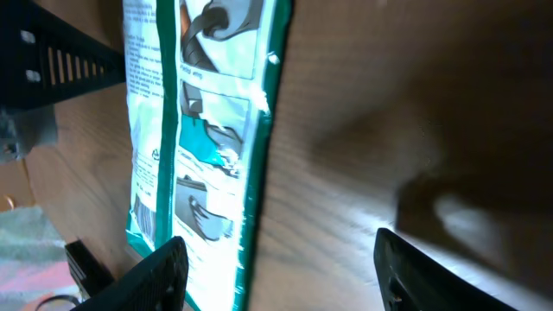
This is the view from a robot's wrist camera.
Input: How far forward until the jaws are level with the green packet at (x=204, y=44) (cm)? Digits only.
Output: 7.9
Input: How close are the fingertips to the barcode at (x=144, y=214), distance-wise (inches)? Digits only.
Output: 6.2
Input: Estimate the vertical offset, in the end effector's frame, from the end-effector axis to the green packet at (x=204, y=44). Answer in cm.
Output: 6.3 up
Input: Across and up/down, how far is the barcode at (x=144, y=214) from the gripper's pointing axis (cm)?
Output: 10.1 to the left, 6.2 down
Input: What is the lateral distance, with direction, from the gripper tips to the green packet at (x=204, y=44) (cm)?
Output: 3.5 to the left
